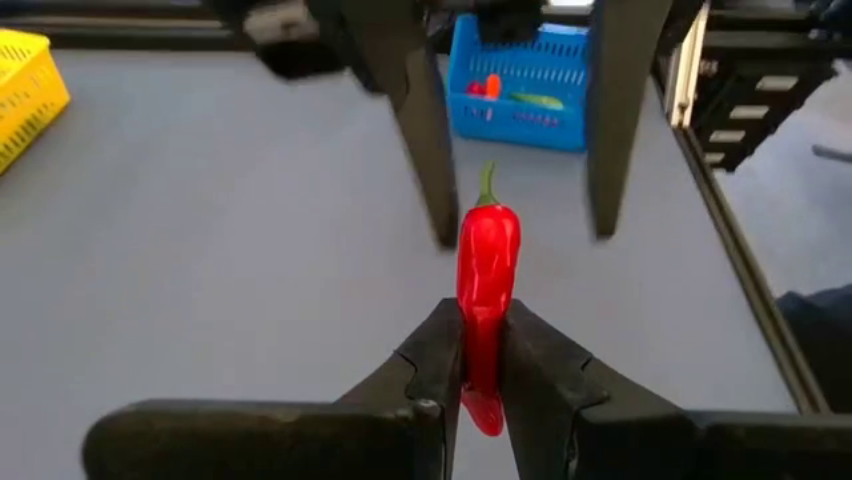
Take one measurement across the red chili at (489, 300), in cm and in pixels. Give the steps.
Physical size ≈ 1.2 cm
Endpoints: (457, 297), (510, 302)
Size in pixels = √((510 - 457)² + (302 - 297)²) = 53 px
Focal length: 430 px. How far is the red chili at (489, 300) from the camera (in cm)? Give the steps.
Distance = focal length · physical size / size in pixels = 430 · 1.2 / 53 = 9.7 cm
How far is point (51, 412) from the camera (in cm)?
26.5
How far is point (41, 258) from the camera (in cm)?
31.6
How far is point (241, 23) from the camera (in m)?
0.14
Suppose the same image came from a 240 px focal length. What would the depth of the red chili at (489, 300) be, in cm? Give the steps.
Distance = focal length · physical size / size in pixels = 240 · 1.2 / 53 = 5.4 cm
